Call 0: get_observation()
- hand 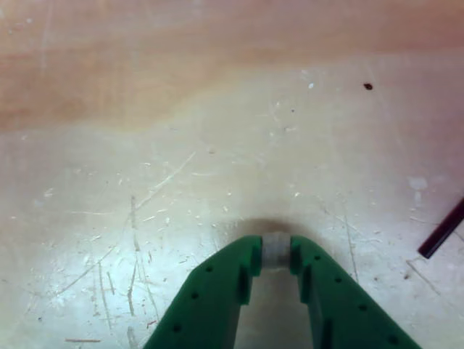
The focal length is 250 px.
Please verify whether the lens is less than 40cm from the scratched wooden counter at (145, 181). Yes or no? Yes
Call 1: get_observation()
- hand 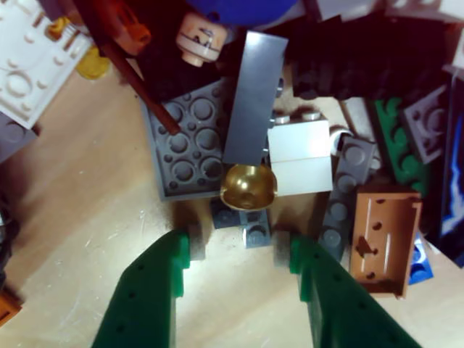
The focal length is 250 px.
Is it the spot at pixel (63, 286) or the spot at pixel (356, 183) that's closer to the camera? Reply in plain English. Looking at the spot at pixel (63, 286) and the spot at pixel (356, 183), the camera sits closer to the spot at pixel (356, 183).
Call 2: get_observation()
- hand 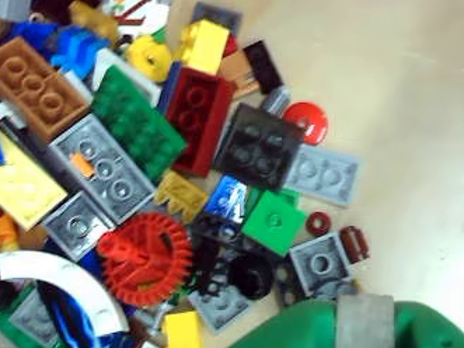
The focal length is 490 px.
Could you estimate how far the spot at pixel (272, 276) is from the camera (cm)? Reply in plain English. In camera coordinates, the spot at pixel (272, 276) has a depth of 17.7cm.
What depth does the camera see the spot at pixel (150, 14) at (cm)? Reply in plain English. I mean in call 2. The z-distance from the camera to the spot at pixel (150, 14) is 20.2cm.
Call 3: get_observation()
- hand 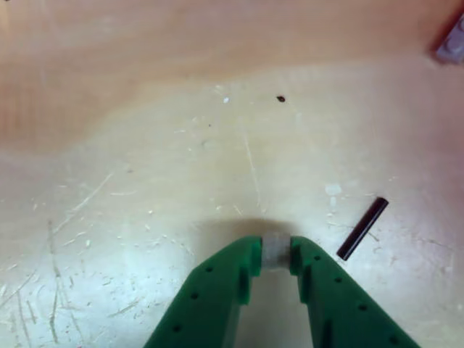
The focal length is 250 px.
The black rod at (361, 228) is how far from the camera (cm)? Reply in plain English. From the lens, the black rod at (361, 228) is about 14.8cm away.
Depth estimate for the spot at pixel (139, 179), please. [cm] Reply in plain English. The spot at pixel (139, 179) appears at a camera distance of 15.0cm.
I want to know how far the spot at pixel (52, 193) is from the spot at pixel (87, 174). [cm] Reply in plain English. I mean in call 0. Going straight from the spot at pixel (52, 193) to the spot at pixel (87, 174) covers 2.4cm.
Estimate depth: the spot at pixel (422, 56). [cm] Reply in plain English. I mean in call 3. Relative to the camera, the spot at pixel (422, 56) sits at a depth of 15.6cm.
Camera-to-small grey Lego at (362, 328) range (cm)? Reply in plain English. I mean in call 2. The distance from the camera to the small grey Lego at (362, 328) is 11.5cm.
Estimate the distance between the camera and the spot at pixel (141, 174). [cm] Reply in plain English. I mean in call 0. Seen from the camera, the spot at pixel (141, 174) lies at a depth of 14.5cm.
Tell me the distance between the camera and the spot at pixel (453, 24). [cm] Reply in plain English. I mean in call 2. The spot at pixel (453, 24) is at a depth of 19.1cm.
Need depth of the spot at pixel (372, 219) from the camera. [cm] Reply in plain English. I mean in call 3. The image puts the spot at pixel (372, 219) at a depth of 14.8cm.
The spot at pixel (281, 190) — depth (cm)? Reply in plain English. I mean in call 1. The scene depth at the spot at pixel (281, 190) is 11.9cm.
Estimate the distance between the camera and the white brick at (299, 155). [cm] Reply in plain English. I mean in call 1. The white brick at (299, 155) lies at roughly 11.5cm from the camera.
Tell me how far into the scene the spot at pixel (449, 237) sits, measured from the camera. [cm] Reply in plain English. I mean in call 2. The camera sees the spot at pixel (449, 237) at a depth of 18.0cm.
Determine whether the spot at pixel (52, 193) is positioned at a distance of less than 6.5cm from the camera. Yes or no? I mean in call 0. No
